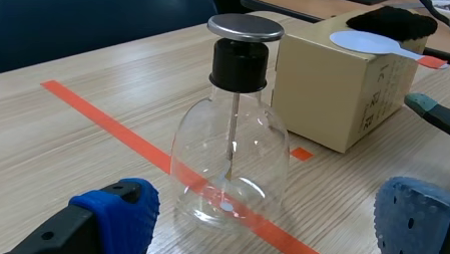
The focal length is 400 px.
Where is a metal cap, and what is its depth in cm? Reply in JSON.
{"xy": [247, 28], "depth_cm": 24.4}
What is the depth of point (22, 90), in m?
0.489
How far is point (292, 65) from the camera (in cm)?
40.4
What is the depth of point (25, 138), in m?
0.407
